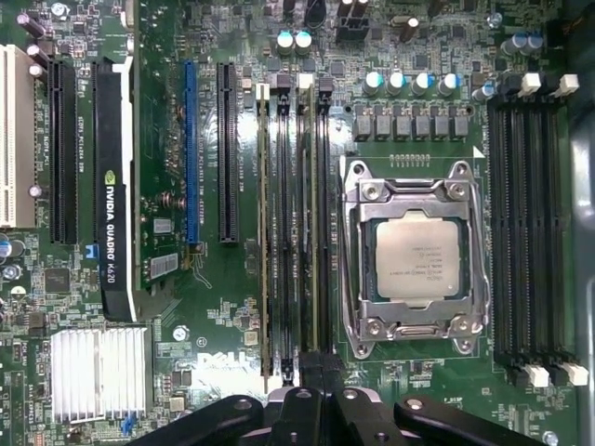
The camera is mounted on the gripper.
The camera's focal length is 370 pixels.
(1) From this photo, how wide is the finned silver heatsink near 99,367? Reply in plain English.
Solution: Edge to edge, the finned silver heatsink near 99,367 spans 0.044 m.
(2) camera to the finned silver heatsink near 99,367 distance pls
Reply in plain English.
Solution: Relative to the camera, the finned silver heatsink near 99,367 sits at a depth of 0.175 m.
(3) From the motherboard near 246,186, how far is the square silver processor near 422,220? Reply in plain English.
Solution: The estimated distance from the square silver processor near 422,220 to the motherboard near 246,186 is 0.092 m.
